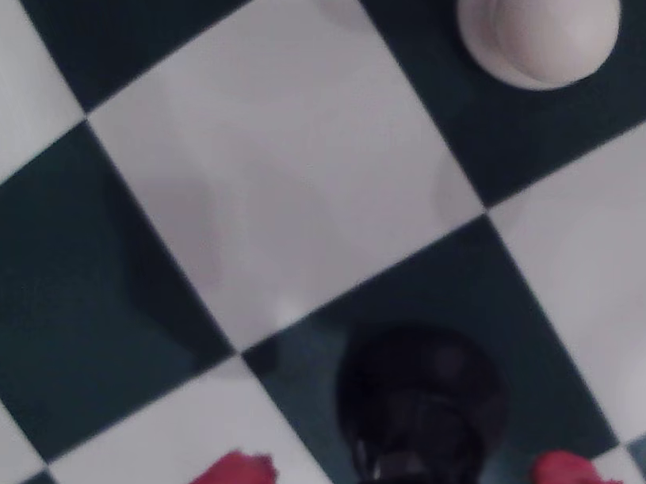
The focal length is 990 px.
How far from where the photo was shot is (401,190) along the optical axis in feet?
0.396

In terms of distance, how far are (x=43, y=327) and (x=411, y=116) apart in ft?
0.194

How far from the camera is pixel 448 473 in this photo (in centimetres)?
10.4

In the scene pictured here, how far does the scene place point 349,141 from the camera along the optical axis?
0.393 feet

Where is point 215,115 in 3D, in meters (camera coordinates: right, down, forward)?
(-0.014, -0.016, 0.121)

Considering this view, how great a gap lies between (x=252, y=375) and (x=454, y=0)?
5.5 centimetres

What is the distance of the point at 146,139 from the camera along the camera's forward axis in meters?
0.123

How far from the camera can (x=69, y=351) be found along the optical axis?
0.133 meters

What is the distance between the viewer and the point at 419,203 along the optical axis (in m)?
0.121

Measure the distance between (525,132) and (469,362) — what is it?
0.097 feet

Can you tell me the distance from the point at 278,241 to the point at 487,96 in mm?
32

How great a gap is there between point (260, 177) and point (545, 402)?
0.155ft

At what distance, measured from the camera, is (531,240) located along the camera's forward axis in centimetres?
12.0

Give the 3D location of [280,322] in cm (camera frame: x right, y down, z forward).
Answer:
(-0.6, 1.0, 12.7)

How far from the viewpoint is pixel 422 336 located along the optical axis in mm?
123

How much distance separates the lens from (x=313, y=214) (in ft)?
0.403

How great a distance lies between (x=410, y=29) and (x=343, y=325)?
0.127 ft

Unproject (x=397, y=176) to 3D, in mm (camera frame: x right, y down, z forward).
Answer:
(9, -8, 120)
